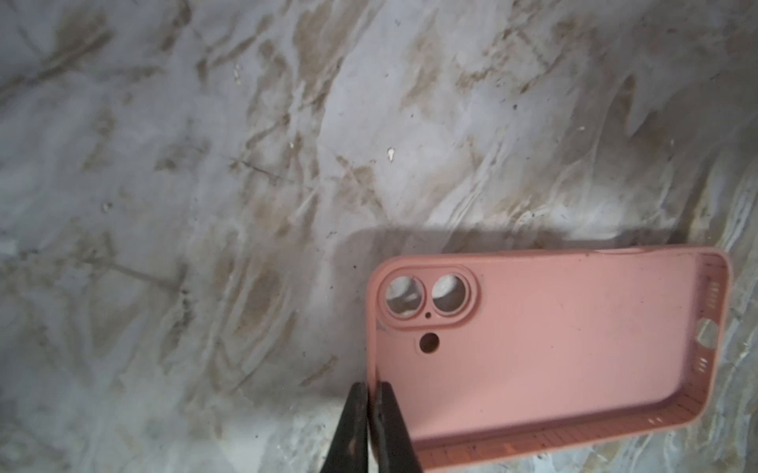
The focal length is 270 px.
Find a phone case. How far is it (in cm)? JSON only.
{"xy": [572, 353], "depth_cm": 11.3}
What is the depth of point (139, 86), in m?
0.090
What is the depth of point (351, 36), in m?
0.094
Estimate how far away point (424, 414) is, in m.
0.109
